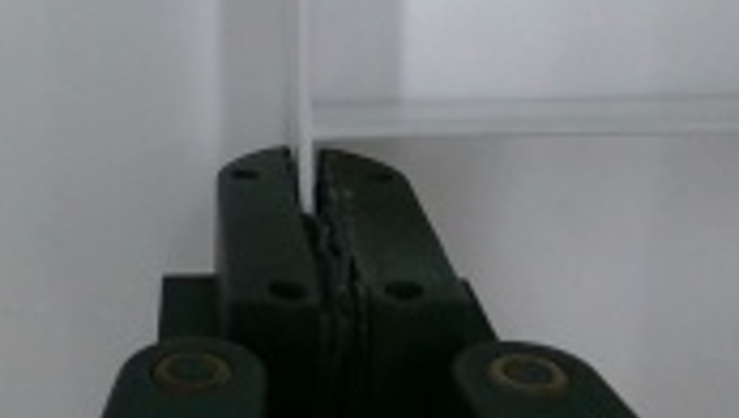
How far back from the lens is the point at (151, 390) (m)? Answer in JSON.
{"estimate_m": 0.069}
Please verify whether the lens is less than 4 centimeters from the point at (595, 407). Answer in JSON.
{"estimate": false}
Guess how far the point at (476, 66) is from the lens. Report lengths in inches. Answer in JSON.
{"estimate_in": 6.9}
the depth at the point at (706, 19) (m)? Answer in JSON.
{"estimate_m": 0.179}
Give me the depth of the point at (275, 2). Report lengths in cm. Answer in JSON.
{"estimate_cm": 16.0}
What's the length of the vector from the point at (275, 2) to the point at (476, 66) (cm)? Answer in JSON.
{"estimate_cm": 4.0}
